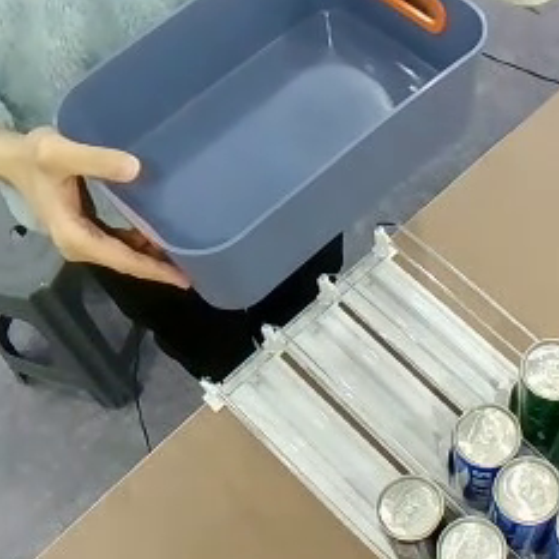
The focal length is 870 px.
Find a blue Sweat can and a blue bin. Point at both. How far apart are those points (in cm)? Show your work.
Blue Sweat can: pixel (526, 493), depth: about 61.8 cm
Blue bin: pixel (303, 87), depth: about 69.0 cm
Offset in the image plane: about 36.5 cm
Depth offset = 69.0 - 61.8 = 7.2 cm
Distance = sqrt(offset in the image plane^2 + depth offset^2) = sqrt(36.5^2 + 7.2^2) = 37.2 cm
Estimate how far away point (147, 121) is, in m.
0.656
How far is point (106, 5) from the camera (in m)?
0.633
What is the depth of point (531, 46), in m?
2.164
